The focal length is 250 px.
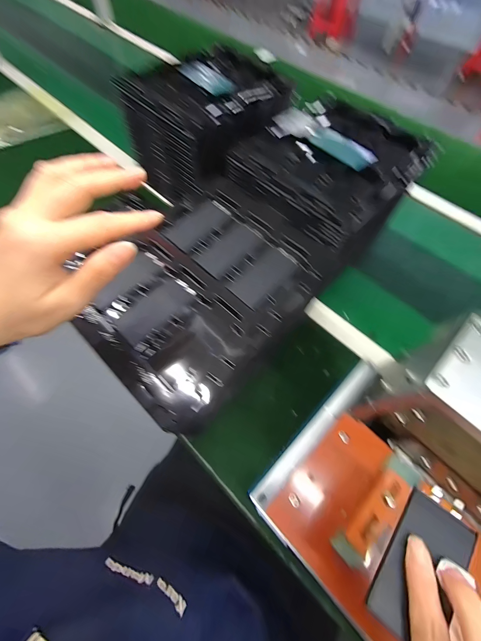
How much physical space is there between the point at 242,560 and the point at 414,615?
348 millimetres

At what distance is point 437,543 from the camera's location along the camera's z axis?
0.598ft

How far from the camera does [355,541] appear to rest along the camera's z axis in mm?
234

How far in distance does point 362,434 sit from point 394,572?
0.129 m

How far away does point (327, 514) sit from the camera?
28.4 cm

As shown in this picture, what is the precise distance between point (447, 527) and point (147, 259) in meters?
0.370

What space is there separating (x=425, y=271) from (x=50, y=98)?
1028 millimetres

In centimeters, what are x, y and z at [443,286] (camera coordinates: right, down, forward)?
(40.0, -6.7, 50.2)

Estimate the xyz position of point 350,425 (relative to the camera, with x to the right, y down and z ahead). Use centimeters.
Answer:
(13.1, 12.4, 30.2)

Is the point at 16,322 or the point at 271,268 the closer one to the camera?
the point at 16,322

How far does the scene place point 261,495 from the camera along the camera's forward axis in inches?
11.91

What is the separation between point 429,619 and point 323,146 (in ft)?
1.664

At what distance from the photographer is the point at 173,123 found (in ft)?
1.339

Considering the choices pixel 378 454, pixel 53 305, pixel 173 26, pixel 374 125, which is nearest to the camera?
pixel 53 305

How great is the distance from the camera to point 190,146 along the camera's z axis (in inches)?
16.44

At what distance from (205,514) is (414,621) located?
1.211 feet

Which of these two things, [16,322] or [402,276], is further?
[402,276]

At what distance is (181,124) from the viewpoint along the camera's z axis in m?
0.407

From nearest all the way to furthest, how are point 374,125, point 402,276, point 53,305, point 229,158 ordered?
point 53,305, point 229,158, point 374,125, point 402,276

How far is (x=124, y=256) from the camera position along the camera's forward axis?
0.177 metres

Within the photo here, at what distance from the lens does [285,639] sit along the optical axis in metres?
0.353

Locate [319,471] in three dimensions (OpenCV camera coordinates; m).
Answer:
(0.095, 0.181, 0.306)

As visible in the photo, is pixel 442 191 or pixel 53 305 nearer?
pixel 53 305
